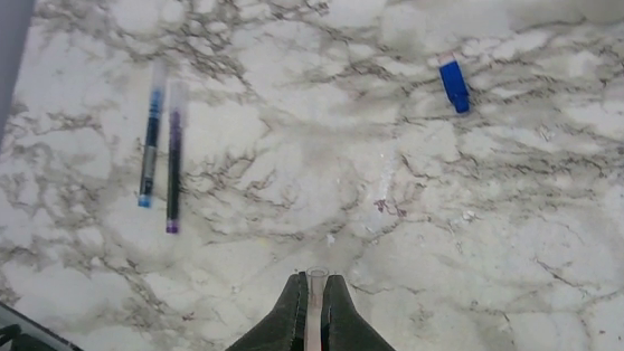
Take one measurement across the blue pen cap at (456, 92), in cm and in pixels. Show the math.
Physical size ≈ 3.5 cm
Edges: (446, 63), (464, 112)
Size in the image = sqrt((464 - 446)^2 + (112 - 63)^2) = 52 px
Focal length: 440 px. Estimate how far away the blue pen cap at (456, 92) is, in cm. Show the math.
Depth = focal length * physical size / size in the image = 440 * 3.5 / 52 = 29.6 cm
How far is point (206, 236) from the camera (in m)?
0.382
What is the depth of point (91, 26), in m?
0.485
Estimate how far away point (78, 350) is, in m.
0.445
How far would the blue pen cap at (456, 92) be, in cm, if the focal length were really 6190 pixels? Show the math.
Depth = focal length * physical size / size in the image = 6190 * 3.5 / 52 = 416.6 cm
